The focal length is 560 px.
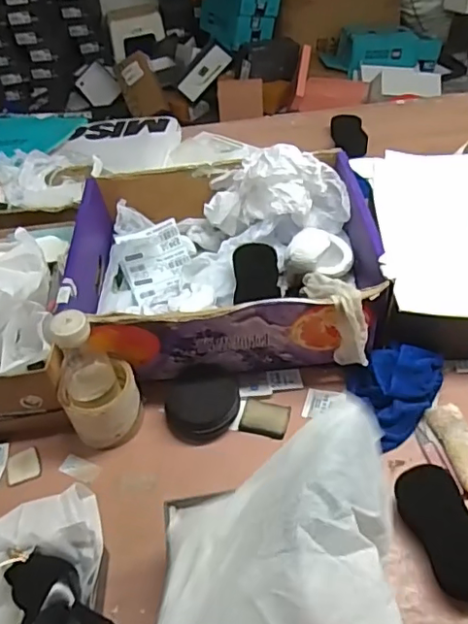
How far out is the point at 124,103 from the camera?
8.671 feet

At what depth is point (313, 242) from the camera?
0.78 meters

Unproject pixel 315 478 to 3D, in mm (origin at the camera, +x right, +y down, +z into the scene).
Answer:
(55, 113, 380)

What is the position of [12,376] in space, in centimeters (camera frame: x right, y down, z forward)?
(-26.2, 7.6, 66.4)

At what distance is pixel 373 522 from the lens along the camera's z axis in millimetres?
384

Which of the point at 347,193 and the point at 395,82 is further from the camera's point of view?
the point at 395,82

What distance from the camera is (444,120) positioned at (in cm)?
123.1

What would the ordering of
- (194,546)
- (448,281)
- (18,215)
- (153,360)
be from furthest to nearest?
(18,215), (448,281), (153,360), (194,546)

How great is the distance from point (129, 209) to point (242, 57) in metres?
1.84

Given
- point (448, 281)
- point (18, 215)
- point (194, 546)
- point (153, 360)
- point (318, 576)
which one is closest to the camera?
point (318, 576)

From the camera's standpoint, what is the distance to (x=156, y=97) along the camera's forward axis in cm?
258.5

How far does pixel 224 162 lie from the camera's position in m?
0.86

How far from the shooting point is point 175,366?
72.7 cm

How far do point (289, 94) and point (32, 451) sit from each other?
2272 mm

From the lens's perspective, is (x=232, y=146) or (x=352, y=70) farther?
(x=352, y=70)

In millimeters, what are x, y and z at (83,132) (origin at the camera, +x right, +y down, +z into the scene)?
(-331, -397, 1230)

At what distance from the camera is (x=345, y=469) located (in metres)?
0.39

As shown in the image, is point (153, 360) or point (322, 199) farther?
point (322, 199)

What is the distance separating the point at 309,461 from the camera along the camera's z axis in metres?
0.40

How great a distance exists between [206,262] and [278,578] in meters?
0.54

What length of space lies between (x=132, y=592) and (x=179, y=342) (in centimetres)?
28.0

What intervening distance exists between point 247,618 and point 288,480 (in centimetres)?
9.3

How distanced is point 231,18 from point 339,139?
182.2 cm
